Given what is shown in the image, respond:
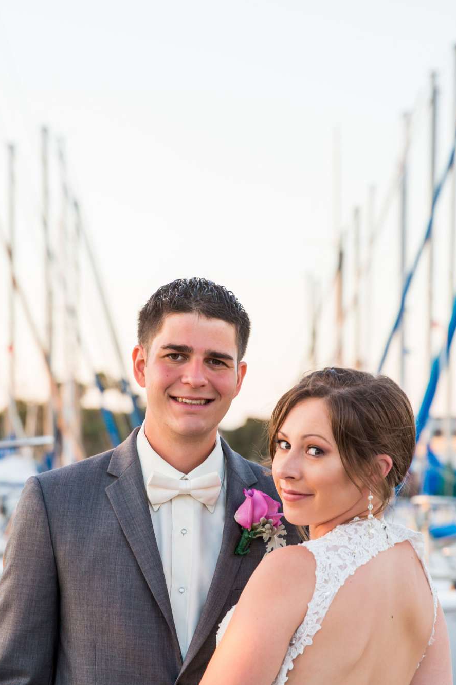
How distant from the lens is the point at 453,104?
15.6 m

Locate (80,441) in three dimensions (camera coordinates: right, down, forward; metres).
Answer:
(-2.66, 1.79, 17.16)

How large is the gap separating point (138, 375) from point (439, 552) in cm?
980

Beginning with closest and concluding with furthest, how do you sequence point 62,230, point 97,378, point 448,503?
point 448,503
point 97,378
point 62,230

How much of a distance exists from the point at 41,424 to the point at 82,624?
23626mm

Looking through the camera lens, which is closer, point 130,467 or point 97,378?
point 130,467

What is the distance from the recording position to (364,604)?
1.66 meters

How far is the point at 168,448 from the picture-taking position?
2062mm

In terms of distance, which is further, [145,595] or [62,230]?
[62,230]

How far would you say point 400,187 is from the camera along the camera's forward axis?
16.7 meters

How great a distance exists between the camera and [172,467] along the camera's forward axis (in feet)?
6.79

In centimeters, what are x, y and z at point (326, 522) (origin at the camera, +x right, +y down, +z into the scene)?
(19, 34, 182)

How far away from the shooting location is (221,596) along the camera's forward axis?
191 centimetres

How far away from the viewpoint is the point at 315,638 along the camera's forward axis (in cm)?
164

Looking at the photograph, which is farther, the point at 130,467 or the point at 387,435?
the point at 130,467

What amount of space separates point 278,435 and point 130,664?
1.80 ft

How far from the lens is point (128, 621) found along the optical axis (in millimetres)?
1873

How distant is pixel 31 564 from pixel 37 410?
20.2m

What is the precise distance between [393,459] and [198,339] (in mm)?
487

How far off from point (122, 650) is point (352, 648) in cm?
49

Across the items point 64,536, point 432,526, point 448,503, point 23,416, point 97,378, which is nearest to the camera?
point 64,536

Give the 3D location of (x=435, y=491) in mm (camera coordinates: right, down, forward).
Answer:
(2832, 2043, 13210)

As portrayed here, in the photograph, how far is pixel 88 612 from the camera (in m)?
1.90
